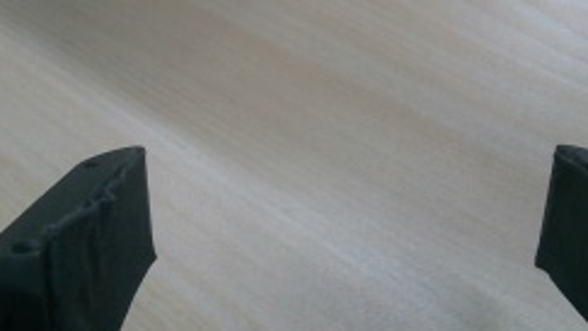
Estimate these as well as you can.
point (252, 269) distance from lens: 137 mm
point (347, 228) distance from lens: 141 mm
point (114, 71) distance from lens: 175 mm
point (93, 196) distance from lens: 77 mm
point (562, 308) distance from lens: 126 mm
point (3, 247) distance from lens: 64 mm
